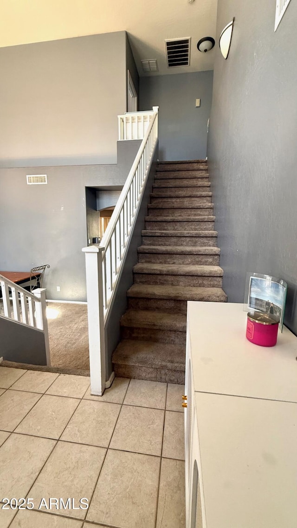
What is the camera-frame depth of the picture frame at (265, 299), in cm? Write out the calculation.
Opposite edges: (286, 283), (281, 332)
Physical size parallel to the image plane ≈ 20.6 cm
Apparent size = √((286 − 281)² + (332 − 283)²) = 49 px
Focal length ≈ 210 px
Depth = focal length × physical size ÷ apparent size = 210 × 20.6 ÷ 49 = 88.3 cm
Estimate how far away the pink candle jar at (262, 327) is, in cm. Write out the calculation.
Opposite edges: (262, 311), (262, 347)
Physical size parallel to the image plane ≈ 12.5 cm
Apparent size = 347 − 311 = 36 px
Depth = focal length × physical size ÷ apparent size = 210 × 12.5 ÷ 36 = 72.9 cm
